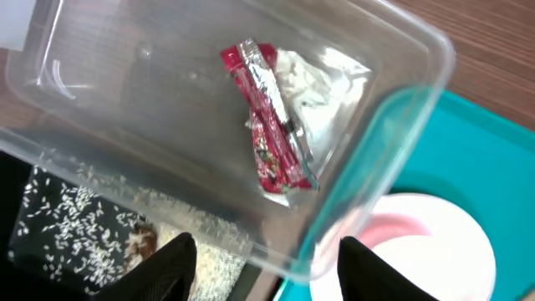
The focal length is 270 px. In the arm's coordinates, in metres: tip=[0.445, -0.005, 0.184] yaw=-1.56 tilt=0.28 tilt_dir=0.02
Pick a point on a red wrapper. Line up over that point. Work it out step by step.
Red wrapper: pixel (285, 175)
Where the gripper would land: (268, 160)
Gap right in the picture ≈ 0.016 m
Gap up in the picture ≈ -0.014 m
Picture right, in the arm's axes = (cos(yaw), sin(yaw)) = (cos(-1.56), sin(-1.56)) = (0.011, -1.000)
Picture up, in the arm's axes = (-sin(yaw), cos(yaw)) = (1.000, 0.011)
Move = gap right × picture right + gap up × picture up = 0.016 × (0.011, -1.000) + (-0.014) × (1.000, 0.011) = (-0.014, -0.016) m
Goal = tip + move = (0.445, -0.005) + (-0.014, -0.016) = (0.431, -0.021) m
Length of the move = √((-0.014)² + (-0.016)²) = 0.021 m
Already lined up (within 0.02 m)? 0.021 ≥ 0.02, so no
